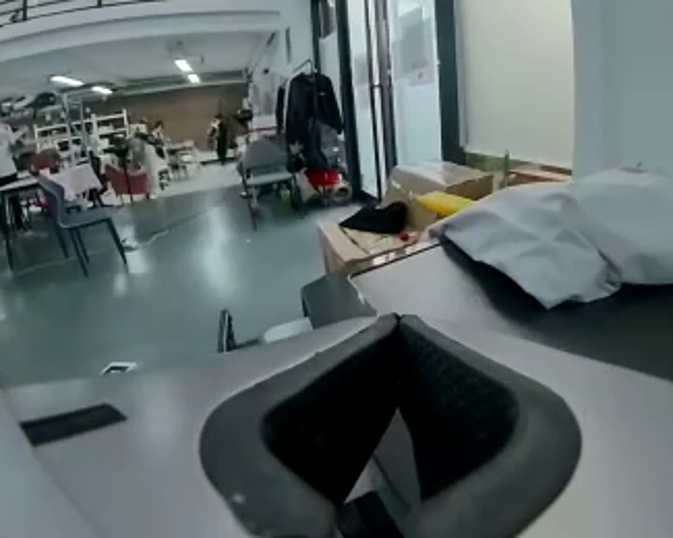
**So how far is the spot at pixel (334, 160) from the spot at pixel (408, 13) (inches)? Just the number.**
59.4

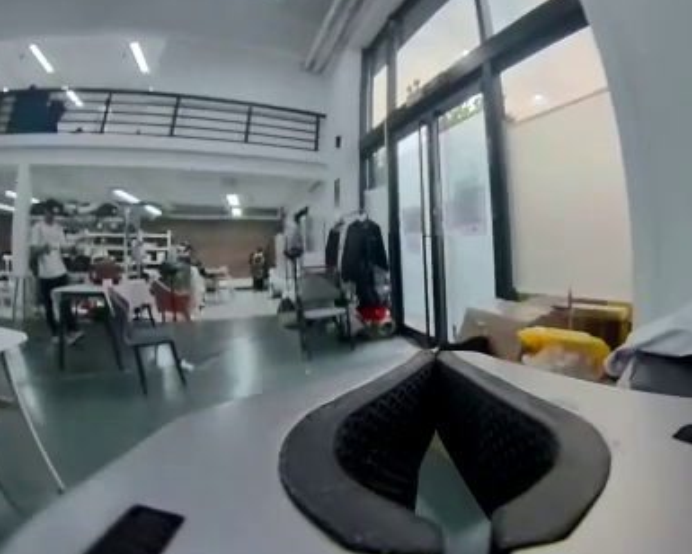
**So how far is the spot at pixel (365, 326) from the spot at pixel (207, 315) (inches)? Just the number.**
133.1

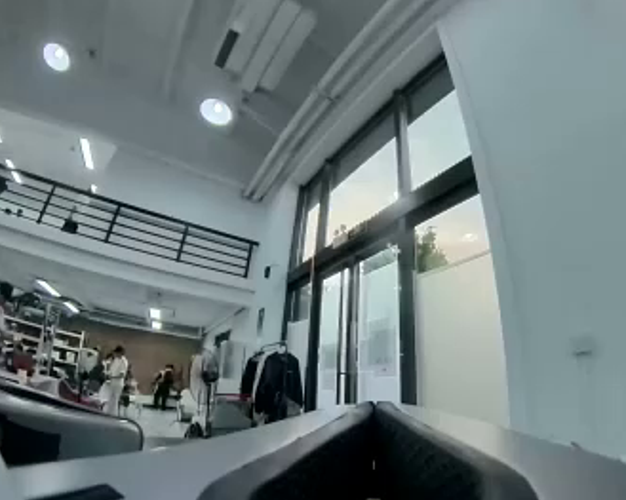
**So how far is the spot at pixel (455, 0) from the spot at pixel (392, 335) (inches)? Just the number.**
142.9

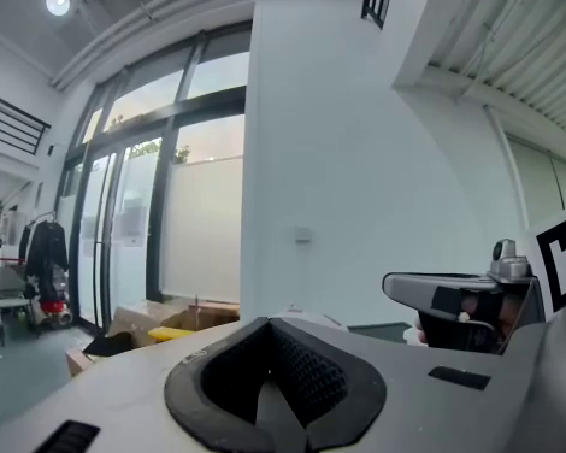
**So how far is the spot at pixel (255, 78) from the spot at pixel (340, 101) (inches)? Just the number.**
28.2

